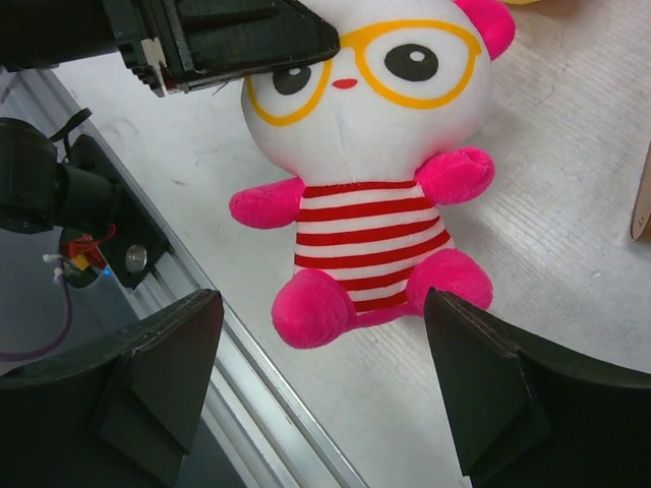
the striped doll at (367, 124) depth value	18.6 centimeters
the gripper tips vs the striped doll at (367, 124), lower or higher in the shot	lower
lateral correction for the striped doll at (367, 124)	right
